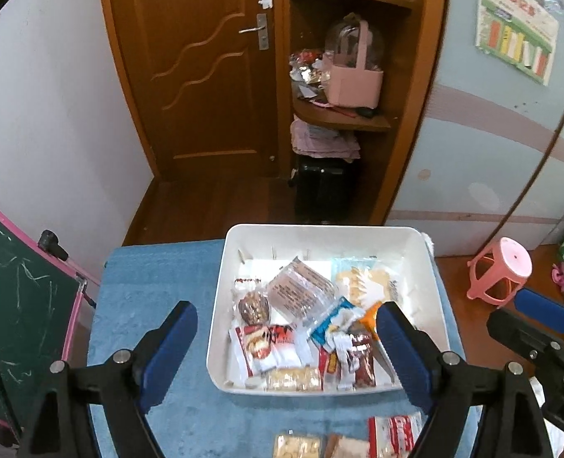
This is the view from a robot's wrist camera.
Which one's nearer, point x=85, y=287 or point x=215, y=337? Answer: point x=215, y=337
If I'm looking through this camera, how far away is point x=248, y=395 in inches? Answer: about 12.1 inches
How far is point x=233, y=111 from me, looking through this camera in inches? Answer: about 49.7 inches
Depth ordering question: point x=423, y=71 in front of point x=348, y=421 relative to the camera? Answer: no
How far off is point x=359, y=186 from whoever took this picture in inches? Answer: about 42.1 inches
